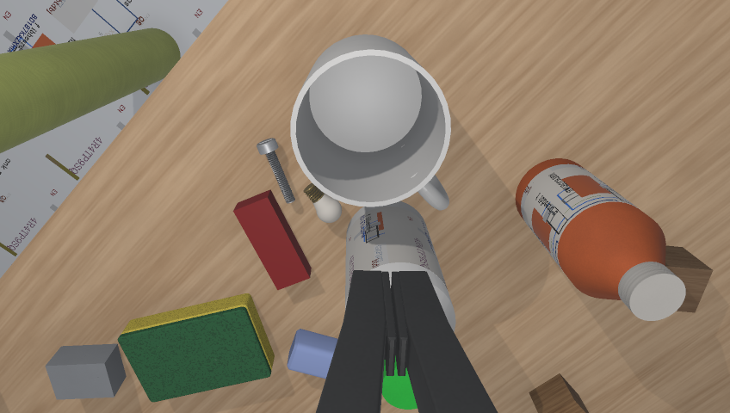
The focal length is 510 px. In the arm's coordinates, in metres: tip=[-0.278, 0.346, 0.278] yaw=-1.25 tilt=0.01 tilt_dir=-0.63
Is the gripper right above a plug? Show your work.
Plug: at (311, 353)
Spot straight below the gripper: (363, 97)
Offset right in the image ≈ -0.041 m
Offset up in the image ≈ -0.214 m
Image right, in the arm's axes = (cos(yaw), sin(yaw)) = (cos(-1.25), sin(-1.25)) = (0.315, -0.949)
Image up, in the arm's axes = (-sin(yaw), cos(yaw)) = (0.949, 0.315)
Move = offset right · image right + offset up · image up = -0.041 · (0.315, -0.949) + (-0.214) · (0.949, 0.315) = (-0.216, -0.029) m
Goal = tip + move = (-0.278, 0.346) + (-0.216, -0.029) = (-0.494, 0.317) m
Length of the move = √((-0.216)² + (-0.029)²) = 0.218 m
Lined up (within 0.02 m)? 0.218 ≥ 0.02, so no
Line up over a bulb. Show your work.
Bulb: at (324, 204)
Spot straight below the gripper: (363, 97)
Offset right in the image ≈ -0.029 m
Offset up in the image ≈ -0.080 m
Image right, in the arm's axes = (cos(yaw), sin(yaw)) = (cos(-1.25), sin(-1.25)) = (0.315, -0.949)
Image up, in the arm's axes = (-sin(yaw), cos(yaw)) = (0.949, 0.315)
Move = offset right · image right + offset up · image up = -0.029 · (0.315, -0.949) + (-0.080) · (0.949, 0.315) = (-0.085, 0.002) m
Goal = tip + move = (-0.278, 0.346) + (-0.085, 0.002) = (-0.363, 0.348) m
Length of the move = √((-0.085)² + 0.002²) = 0.085 m
Lined up already (within 0.02 m)? 0.085 ≥ 0.02, so no
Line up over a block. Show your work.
Block: at (273, 239)
Spot straight below the gripper: (363, 97)
Offset right in the image ≈ -0.070 m
Offset up in the image ≈ -0.112 m
Image right, in the arm's axes = (cos(yaw), sin(yaw)) = (cos(-1.25), sin(-1.25)) = (0.315, -0.949)
Image up, in the arm's axes = (-sin(yaw), cos(yaw)) = (0.949, 0.315)
Move = offset right · image right + offset up · image up = -0.070 · (0.315, -0.949) + (-0.112) · (0.949, 0.315) = (-0.128, 0.031) m
Goal = tip + move = (-0.278, 0.346) + (-0.128, 0.031) = (-0.406, 0.377) m
Length of the move = √((-0.128)² + 0.031²) = 0.132 m
Lined up already (within 0.02 m)? 0.132 ≥ 0.02, so no
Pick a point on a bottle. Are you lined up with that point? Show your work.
Bottle: at (599, 238)
Spot straight below the gripper: (363, 97)
Offset right in the image ≈ 0.139 m
Offset up in the image ≈ -0.059 m
Image right, in the arm's axes = (cos(yaw), sin(yaw)) = (cos(-1.25), sin(-1.25)) = (0.315, -0.949)
Image up, in the arm's axes = (-sin(yaw), cos(yaw)) = (0.949, 0.315)
Move = offset right · image right + offset up · image up = 0.139 · (0.315, -0.949) + (-0.059) · (0.949, 0.315) = (-0.012, -0.150) m
Goal = tip + move = (-0.278, 0.346) + (-0.012, -0.150) = (-0.290, 0.196) m
Length of the move = √((-0.012)² + (-0.150)²) = 0.150 m
Lined up (within 0.02 m)? 0.150 ≥ 0.02, so no
